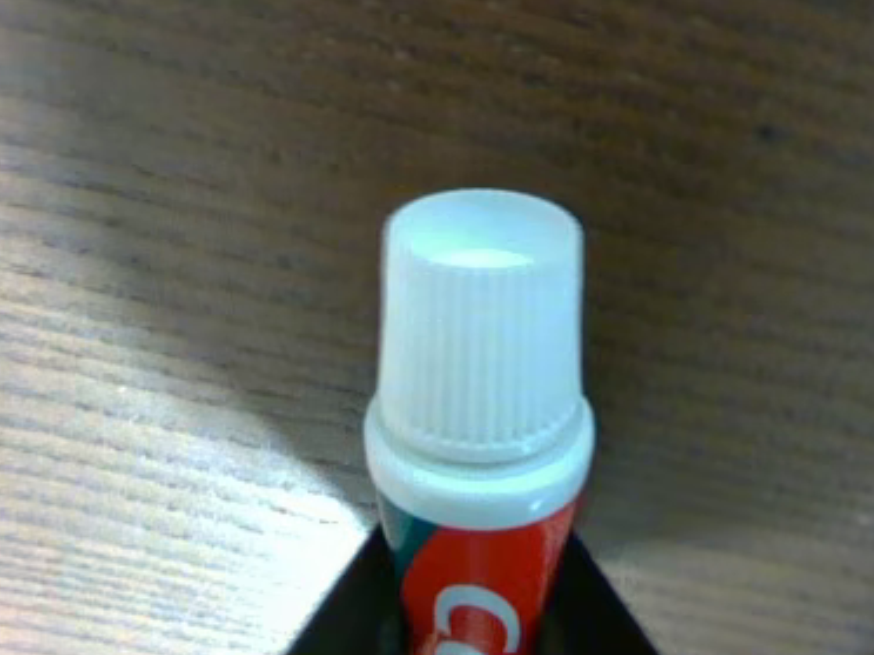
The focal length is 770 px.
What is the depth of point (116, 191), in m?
0.074
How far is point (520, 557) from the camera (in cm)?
7.0
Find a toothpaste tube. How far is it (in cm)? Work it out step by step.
Pixel: (480, 414)
Endpoints: (367, 449), (590, 449)
Size in the image = 590 − 367 = 223 px
True size ≈ 2.1 cm
Depth = focal length × true size ÷ size in the image = 770 × 2.1 ÷ 223 = 7.3 cm
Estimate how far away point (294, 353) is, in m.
0.083
